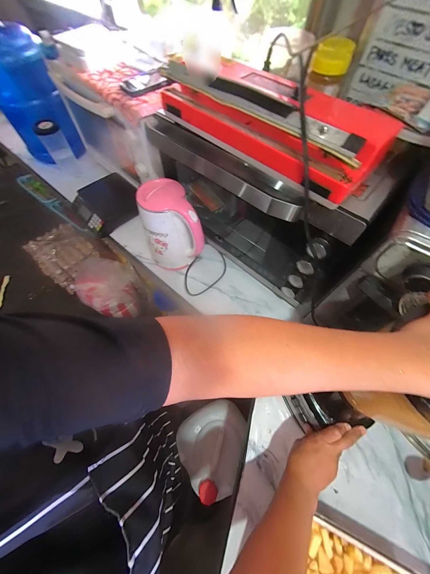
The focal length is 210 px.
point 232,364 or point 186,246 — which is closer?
point 232,364

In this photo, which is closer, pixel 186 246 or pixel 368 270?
pixel 368 270

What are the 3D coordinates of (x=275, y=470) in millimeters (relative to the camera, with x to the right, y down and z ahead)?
(132, 397, 462)

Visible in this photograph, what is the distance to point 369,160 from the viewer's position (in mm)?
316

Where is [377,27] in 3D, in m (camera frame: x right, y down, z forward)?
(0.326, -0.519, 0.428)

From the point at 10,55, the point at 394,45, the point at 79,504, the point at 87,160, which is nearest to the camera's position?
the point at 79,504

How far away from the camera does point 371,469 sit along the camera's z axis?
47.9cm

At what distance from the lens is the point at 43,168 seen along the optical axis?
1.004 meters

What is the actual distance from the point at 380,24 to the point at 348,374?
0.678m

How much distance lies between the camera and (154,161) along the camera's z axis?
62.6cm

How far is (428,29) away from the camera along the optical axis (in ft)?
1.295

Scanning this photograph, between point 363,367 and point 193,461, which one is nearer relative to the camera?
point 363,367

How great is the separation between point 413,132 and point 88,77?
827 mm

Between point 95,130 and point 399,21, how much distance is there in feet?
2.810

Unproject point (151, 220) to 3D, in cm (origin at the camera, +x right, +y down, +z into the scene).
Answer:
(-15.9, -16.7, 53.9)

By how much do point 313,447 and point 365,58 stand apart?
0.808 meters

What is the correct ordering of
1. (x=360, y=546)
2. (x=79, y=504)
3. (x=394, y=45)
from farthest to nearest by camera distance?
1. (x=394, y=45)
2. (x=360, y=546)
3. (x=79, y=504)

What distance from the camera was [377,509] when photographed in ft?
1.461

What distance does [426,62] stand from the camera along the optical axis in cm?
43.2

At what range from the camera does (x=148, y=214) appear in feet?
1.716

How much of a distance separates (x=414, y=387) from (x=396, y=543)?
523mm

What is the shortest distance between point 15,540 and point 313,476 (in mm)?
414

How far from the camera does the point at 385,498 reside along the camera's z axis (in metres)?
0.454
